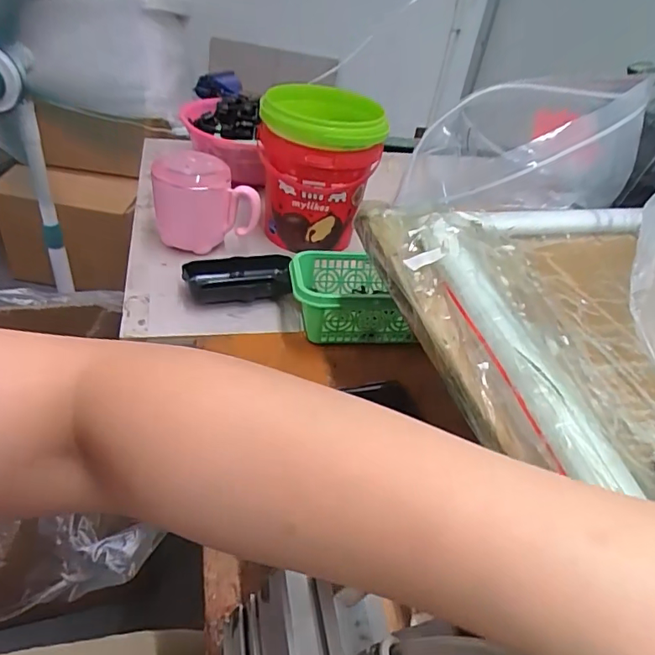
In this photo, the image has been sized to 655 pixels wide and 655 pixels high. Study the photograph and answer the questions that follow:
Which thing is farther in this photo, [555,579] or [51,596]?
[51,596]

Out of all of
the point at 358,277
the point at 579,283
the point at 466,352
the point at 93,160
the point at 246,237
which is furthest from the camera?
the point at 93,160

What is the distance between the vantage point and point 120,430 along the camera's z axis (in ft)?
0.530

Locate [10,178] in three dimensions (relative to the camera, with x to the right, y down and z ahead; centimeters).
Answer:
(-89.1, -41.9, 141.6)

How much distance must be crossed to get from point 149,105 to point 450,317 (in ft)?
5.104

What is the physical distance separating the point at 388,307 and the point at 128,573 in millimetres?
441

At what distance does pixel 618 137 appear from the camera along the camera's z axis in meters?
0.449

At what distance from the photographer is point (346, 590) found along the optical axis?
0.202 m

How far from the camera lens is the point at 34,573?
0.609m

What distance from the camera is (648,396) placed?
253 millimetres

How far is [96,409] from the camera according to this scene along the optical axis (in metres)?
0.167

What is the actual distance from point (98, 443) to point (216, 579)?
16.4 centimetres

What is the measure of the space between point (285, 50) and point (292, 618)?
1660 millimetres

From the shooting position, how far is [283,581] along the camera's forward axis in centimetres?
19.9

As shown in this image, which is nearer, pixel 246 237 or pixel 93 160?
pixel 246 237

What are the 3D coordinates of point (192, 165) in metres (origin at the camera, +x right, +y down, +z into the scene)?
(-0.136, -0.164, 0.509)

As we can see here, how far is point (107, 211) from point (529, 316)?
1382 millimetres

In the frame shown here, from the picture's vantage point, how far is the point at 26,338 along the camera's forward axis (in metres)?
0.187

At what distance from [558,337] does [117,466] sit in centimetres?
22.7

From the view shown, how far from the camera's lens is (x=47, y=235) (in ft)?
3.589

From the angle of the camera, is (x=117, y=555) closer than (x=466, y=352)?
No

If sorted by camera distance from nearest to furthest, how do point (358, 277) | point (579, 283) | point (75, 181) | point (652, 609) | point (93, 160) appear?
point (652, 609)
point (579, 283)
point (358, 277)
point (93, 160)
point (75, 181)

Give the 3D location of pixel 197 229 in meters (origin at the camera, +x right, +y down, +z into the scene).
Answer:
(-0.140, -0.105, 0.542)
